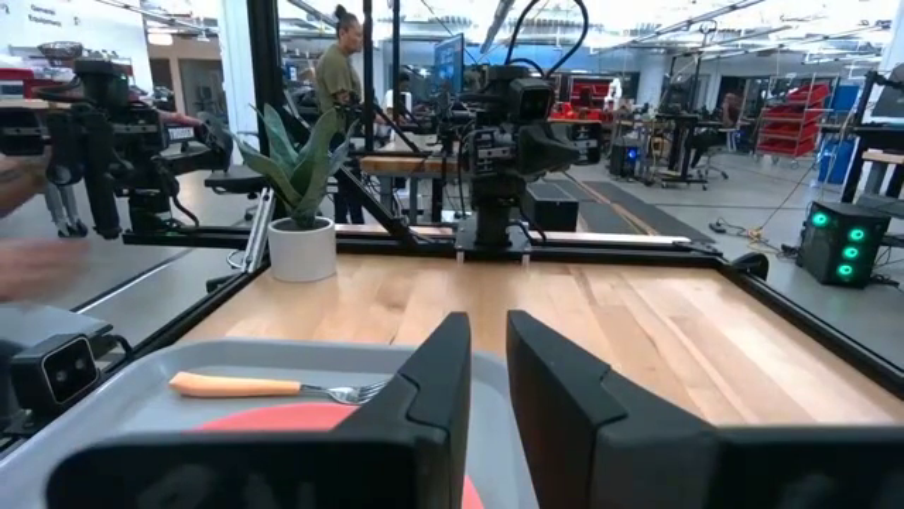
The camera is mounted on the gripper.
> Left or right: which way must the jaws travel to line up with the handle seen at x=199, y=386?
My answer: left.
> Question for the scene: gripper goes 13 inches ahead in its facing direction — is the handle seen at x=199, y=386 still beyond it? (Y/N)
N.
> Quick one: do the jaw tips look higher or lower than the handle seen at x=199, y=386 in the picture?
The jaw tips are higher in the picture.
